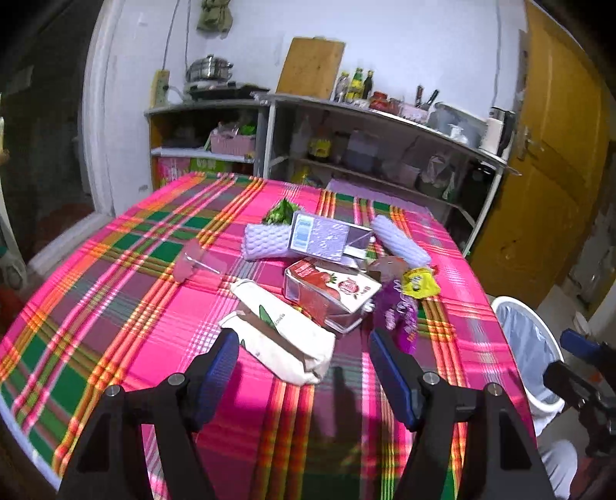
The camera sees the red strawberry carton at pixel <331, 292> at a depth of 18.8 cm.
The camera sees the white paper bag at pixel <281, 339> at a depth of 15.9 cm.
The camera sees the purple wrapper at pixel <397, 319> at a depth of 16.9 cm.
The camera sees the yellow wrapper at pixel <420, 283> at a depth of 23.4 cm.
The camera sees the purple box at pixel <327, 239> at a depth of 20.5 cm.
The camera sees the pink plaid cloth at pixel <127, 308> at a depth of 17.6 cm.
